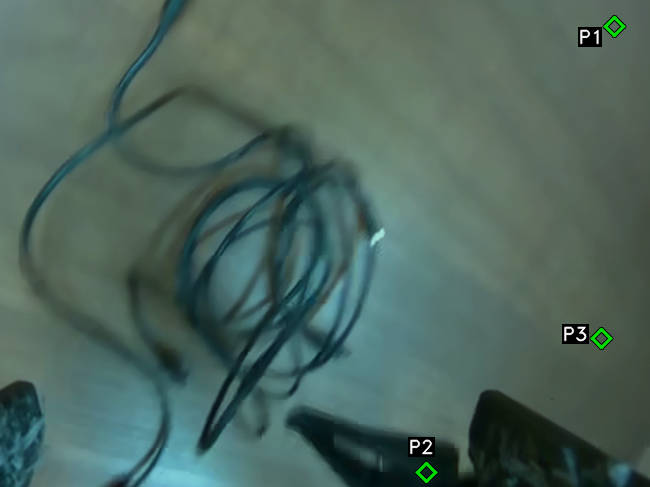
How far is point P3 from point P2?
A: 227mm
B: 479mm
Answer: B: 479mm
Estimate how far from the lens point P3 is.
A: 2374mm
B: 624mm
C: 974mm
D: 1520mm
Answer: B: 624mm
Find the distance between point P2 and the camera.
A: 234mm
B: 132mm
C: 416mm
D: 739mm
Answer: A: 234mm
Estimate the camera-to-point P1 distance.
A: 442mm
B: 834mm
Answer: A: 442mm
